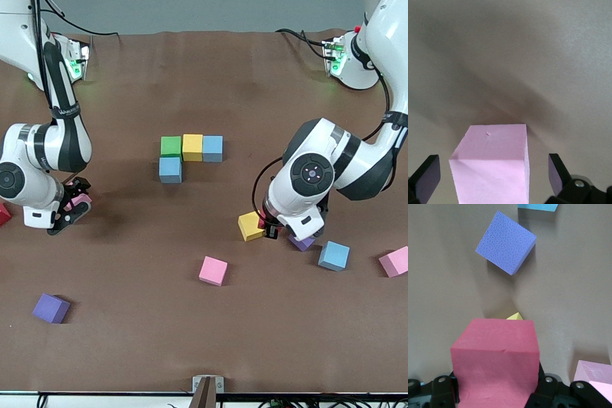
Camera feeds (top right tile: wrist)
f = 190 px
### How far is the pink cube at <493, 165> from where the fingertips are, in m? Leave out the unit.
0.021

